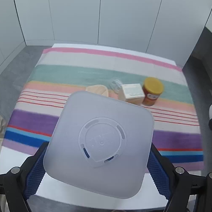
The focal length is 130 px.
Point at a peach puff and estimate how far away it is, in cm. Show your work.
Location: (97, 89)
Edges: (87, 86), (108, 92)
Span in the image = √((108 − 87)² + (92 − 86)²) = 22 px
True span ≈ 6.0 cm
Distance from the camera = focal length × true span / span in the image = 130 × 6.0 / 22 = 35.5 cm
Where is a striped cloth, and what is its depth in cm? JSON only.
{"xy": [55, 71], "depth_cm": 40.7}
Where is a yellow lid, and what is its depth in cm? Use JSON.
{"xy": [152, 92], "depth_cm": 30.3}
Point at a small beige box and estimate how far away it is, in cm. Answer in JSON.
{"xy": [132, 92], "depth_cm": 31.0}
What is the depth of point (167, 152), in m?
0.281
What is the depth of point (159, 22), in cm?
81.0
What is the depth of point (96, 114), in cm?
10.6
